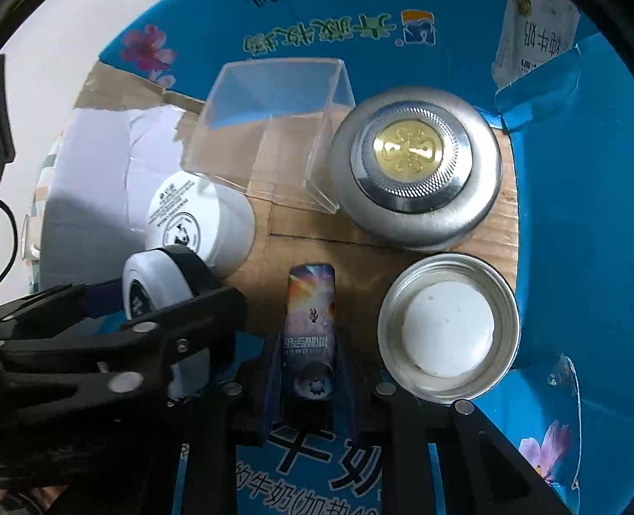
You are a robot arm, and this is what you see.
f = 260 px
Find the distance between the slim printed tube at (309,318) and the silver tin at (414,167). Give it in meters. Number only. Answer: 0.073
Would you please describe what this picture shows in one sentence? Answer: A black gripper reaches into a blue-sided cardboard box holding a slim printed tube, round silver metal items, white-lidded containers and a clear plastic box.
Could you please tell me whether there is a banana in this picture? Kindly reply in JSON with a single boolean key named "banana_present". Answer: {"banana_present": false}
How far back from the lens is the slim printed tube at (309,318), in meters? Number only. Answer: 0.110
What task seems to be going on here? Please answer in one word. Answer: Grasping
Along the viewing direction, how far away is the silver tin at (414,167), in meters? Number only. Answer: 0.072
